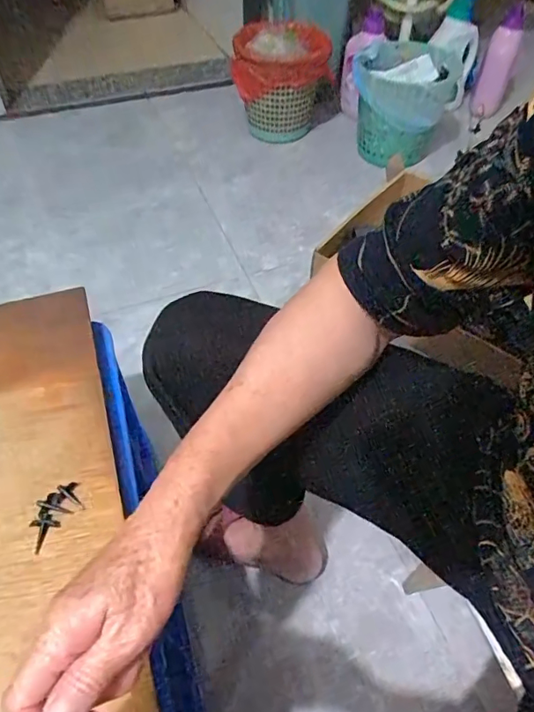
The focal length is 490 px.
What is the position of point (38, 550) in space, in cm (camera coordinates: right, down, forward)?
(-19.0, 16.1, 40.9)

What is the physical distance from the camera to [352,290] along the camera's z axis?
0.369 m

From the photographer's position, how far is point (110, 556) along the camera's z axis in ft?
0.894

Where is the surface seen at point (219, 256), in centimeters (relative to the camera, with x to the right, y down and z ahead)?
(-10.2, -21.5, 106.7)

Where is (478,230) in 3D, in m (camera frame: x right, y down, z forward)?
(0.120, -0.071, 0.278)

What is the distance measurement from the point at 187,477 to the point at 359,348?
0.155 meters

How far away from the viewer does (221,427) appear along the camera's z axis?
1.028 ft

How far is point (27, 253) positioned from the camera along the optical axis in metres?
1.062

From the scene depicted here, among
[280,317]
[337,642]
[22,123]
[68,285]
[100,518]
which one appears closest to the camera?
[280,317]

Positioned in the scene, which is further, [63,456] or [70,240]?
[70,240]

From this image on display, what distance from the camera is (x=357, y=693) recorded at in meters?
0.626

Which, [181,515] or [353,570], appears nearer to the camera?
[181,515]

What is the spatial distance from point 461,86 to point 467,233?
1314 millimetres

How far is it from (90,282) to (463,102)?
113.7cm

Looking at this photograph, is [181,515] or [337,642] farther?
[337,642]

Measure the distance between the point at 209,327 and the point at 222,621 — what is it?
1.442ft

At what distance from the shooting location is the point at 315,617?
67.7 cm

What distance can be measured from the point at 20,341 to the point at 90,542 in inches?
9.41

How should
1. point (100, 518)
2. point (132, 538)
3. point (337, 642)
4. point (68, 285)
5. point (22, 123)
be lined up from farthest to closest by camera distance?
1. point (22, 123)
2. point (68, 285)
3. point (337, 642)
4. point (100, 518)
5. point (132, 538)

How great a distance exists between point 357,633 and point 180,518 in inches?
19.89

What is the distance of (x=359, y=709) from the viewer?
613mm

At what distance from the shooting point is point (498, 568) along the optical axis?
0.340 meters

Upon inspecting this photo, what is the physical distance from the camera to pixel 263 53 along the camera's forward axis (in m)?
1.216
